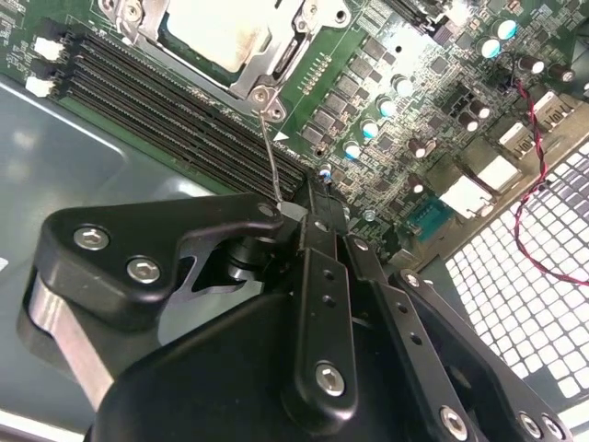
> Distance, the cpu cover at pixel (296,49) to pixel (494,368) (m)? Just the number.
0.153
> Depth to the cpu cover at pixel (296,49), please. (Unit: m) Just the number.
0.174
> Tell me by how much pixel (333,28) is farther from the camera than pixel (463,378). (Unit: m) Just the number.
0.080
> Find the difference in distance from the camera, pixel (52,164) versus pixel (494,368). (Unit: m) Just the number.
0.082
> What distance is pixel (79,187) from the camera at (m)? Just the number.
0.170
